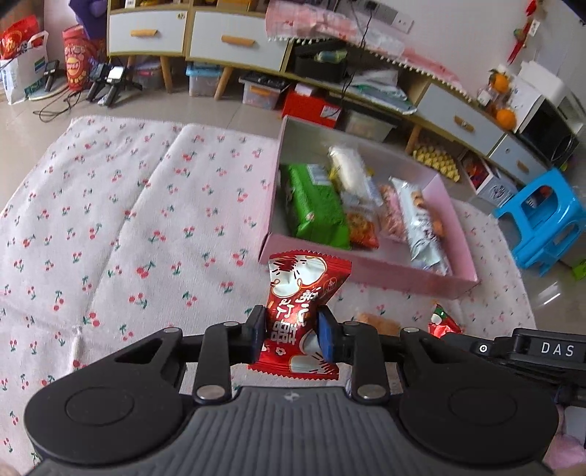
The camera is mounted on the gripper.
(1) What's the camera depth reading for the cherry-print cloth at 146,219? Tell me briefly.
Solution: I'd say 23.8 centimeters.
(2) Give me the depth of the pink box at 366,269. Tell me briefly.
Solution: 24.2 centimeters or so.
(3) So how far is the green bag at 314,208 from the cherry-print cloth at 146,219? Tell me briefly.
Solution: Roughly 16.1 centimeters.
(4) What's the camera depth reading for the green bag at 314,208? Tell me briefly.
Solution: 23.8 centimeters from the camera.
